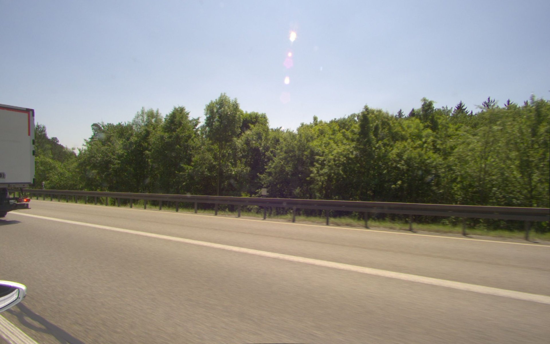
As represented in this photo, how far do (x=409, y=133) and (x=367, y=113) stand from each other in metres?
3.56

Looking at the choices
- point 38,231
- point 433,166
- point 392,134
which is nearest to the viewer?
point 38,231

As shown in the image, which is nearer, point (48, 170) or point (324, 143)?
point (324, 143)

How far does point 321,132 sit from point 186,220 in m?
13.9

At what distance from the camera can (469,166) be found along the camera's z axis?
1566 centimetres

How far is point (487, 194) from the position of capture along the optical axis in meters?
13.3

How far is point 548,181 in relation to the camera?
1177 centimetres

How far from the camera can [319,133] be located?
2126cm

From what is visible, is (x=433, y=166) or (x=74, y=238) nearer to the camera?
(x=74, y=238)

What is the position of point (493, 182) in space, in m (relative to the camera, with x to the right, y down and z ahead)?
(10.54, 0.23, 13.59)

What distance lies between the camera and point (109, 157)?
2648 cm

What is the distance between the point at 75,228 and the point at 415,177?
15680 mm

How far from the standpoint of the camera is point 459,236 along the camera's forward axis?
7.67 meters

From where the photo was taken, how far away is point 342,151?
1414 centimetres

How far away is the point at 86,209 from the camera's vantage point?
14149 millimetres

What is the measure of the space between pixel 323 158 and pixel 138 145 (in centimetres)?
1955

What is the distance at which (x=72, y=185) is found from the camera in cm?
3833

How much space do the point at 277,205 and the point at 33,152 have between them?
29.3 ft

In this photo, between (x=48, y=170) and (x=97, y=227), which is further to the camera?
(x=48, y=170)

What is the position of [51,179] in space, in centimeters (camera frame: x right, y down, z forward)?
(-3172, 23, 3976)

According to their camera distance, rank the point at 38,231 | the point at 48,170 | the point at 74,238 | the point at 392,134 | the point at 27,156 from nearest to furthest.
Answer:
the point at 74,238 → the point at 38,231 → the point at 27,156 → the point at 392,134 → the point at 48,170

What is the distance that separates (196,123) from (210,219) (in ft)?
58.2

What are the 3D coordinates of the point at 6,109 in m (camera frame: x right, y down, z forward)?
(-9.00, -2.17, 9.42)
